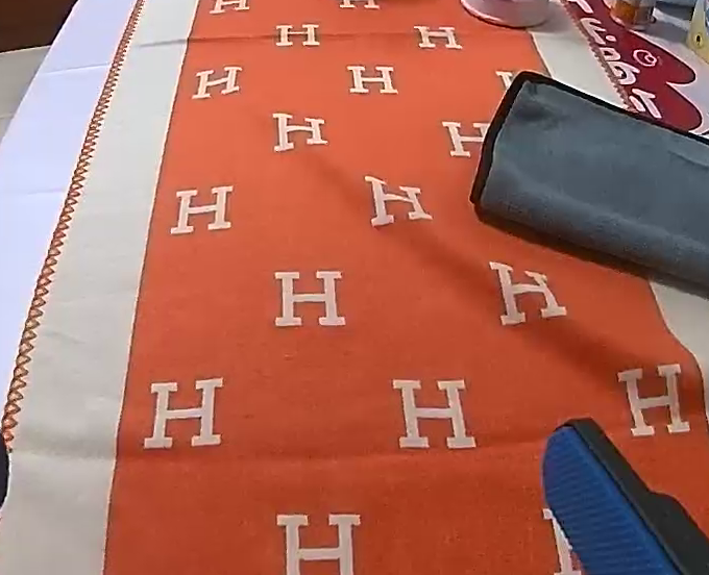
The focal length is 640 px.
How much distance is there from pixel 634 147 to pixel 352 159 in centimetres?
25.5

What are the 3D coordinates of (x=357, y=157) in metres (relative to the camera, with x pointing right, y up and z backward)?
(0.003, 0.107, -0.522)

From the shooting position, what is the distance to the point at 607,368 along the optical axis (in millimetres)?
396

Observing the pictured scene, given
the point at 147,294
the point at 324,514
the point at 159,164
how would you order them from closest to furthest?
1. the point at 324,514
2. the point at 147,294
3. the point at 159,164

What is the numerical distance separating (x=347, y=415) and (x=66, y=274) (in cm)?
23.2

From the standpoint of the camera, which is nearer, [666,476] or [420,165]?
[666,476]

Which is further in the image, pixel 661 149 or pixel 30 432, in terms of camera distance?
pixel 661 149

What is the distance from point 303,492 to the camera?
0.348m

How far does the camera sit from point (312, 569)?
12.62 inches

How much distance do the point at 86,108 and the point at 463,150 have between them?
360mm

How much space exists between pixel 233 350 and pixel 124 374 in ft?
0.236

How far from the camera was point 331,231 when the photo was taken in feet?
1.546

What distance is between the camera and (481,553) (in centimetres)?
32.8

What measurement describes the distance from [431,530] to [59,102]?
0.523m

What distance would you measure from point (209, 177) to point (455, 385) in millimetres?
259

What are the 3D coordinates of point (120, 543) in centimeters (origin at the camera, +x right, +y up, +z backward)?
(-12.6, -14.6, -32.1)

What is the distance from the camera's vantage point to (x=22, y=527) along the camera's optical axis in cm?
32.0

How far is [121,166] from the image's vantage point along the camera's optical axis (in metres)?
0.513

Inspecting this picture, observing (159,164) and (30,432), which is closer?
(30,432)

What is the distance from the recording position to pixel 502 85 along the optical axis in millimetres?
596

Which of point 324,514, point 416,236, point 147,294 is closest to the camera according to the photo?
point 324,514

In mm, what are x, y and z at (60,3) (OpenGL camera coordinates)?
(-994, 979, -1886)

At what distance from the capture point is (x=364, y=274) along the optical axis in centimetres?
44.7
